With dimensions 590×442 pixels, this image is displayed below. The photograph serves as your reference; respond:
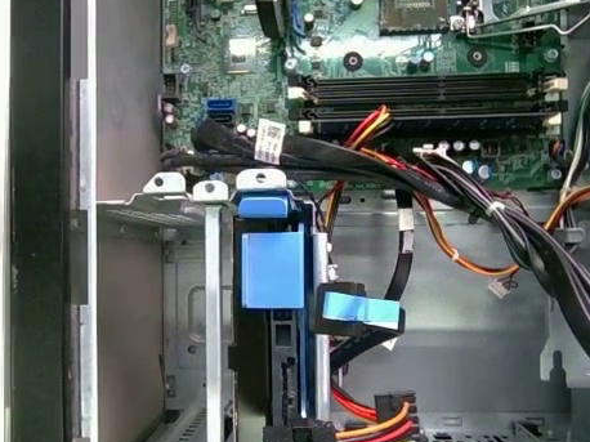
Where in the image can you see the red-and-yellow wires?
[375, 427]

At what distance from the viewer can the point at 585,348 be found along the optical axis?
204mm

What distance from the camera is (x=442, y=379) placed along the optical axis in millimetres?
324

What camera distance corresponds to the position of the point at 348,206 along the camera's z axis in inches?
12.90

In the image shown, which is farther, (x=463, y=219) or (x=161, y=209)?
(x=463, y=219)

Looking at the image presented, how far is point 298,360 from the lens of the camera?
18.2cm

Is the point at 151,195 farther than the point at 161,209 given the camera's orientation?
No

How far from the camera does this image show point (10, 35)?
16.7 centimetres

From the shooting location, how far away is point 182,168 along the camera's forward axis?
1.024 ft

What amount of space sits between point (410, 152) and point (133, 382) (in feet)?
0.610

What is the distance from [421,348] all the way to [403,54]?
18.3 cm

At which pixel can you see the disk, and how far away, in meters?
(272, 266), 0.175 meters

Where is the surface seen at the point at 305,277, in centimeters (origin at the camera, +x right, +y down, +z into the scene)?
(0.4, 2.0, 18.3)

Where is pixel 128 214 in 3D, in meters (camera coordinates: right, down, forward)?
(-0.077, -0.003, 0.234)

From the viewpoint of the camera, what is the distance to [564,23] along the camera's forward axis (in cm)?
30.9

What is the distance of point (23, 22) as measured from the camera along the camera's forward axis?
16.7 centimetres

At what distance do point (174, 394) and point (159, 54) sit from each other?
21.7 cm

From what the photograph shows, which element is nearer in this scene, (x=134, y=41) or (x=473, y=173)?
(x=134, y=41)

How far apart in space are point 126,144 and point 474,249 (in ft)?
0.711
